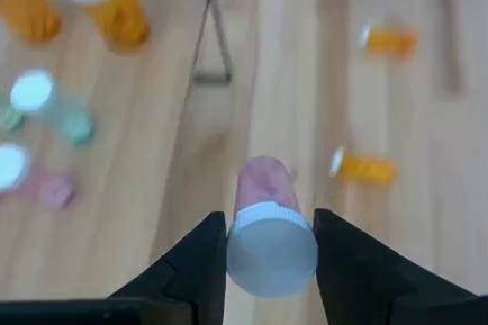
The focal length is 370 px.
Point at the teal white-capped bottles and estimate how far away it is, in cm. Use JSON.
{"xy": [34, 95], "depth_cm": 21.9}
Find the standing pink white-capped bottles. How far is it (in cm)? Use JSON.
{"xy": [6, 170], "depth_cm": 20.3}
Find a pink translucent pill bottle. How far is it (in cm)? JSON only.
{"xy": [263, 188], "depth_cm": 11.7}
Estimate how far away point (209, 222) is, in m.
0.097
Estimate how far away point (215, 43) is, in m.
0.473
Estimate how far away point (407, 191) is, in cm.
38.4
